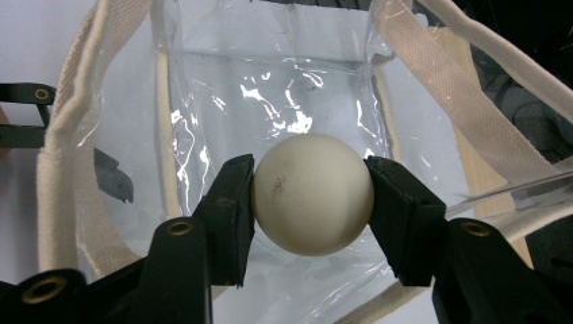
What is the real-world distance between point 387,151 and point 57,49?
339 mm

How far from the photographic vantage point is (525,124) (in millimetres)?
1277

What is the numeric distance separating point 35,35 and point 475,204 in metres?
0.399

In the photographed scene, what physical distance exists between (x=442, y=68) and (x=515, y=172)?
0.081 m

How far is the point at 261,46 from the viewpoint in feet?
1.036

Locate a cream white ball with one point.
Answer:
[311,195]

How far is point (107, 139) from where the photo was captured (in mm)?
256

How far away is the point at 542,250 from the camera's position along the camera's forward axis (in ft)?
3.749

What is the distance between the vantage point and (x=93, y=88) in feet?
0.307

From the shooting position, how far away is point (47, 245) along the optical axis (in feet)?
0.257

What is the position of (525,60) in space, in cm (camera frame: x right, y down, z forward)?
(11.3, -4.8, 13.8)

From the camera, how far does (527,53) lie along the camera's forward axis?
3.894 ft

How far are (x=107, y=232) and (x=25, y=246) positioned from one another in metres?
0.163

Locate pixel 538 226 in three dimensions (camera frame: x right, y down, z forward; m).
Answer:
(0.088, 0.023, 0.102)

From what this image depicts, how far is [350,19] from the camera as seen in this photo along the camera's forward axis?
0.356 m

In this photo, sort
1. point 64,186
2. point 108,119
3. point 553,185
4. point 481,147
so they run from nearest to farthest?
point 64,186 < point 553,185 < point 481,147 < point 108,119

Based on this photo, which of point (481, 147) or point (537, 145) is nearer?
point (481, 147)

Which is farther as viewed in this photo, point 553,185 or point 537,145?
point 537,145
